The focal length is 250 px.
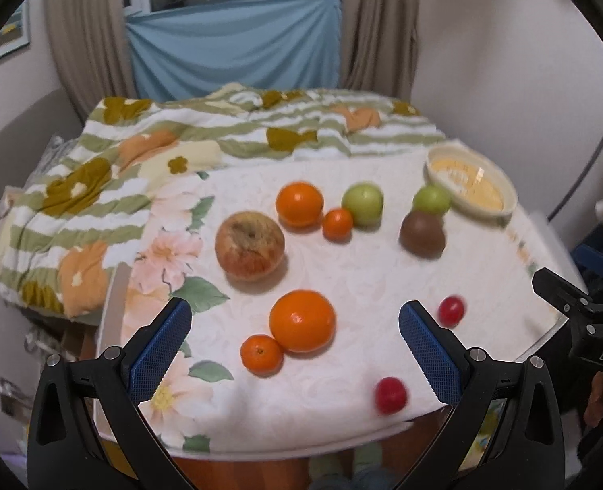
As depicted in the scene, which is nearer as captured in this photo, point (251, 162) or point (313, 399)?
point (313, 399)

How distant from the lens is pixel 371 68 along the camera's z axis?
46.15 inches

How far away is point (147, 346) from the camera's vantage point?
0.069m

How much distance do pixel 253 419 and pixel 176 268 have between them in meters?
0.189

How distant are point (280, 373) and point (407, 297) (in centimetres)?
15.5

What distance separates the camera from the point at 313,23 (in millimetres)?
1039

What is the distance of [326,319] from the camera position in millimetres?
196

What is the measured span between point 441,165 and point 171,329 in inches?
19.38

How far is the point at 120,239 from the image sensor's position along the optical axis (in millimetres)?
522

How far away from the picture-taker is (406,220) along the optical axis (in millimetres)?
282

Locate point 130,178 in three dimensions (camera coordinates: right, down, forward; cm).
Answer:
(-55.4, -20.7, 64.1)

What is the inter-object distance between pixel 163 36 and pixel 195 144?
101.3cm

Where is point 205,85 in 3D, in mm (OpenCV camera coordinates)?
(-597, -982, 1225)

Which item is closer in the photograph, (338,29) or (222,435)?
(222,435)

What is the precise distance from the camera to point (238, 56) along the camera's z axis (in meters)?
1.131

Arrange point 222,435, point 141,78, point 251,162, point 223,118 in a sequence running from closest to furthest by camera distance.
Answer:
1. point 222,435
2. point 251,162
3. point 223,118
4. point 141,78

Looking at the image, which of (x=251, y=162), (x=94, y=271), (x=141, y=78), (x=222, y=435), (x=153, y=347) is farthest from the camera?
(x=141, y=78)

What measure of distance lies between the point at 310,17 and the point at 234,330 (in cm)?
162.3

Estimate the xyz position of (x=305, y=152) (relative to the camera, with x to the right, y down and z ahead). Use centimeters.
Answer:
(1.2, -26.2, 66.8)

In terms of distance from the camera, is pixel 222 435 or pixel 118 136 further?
pixel 118 136

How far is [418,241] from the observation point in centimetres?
26.9

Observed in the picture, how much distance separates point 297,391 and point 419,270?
0.191 meters

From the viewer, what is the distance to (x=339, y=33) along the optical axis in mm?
1067
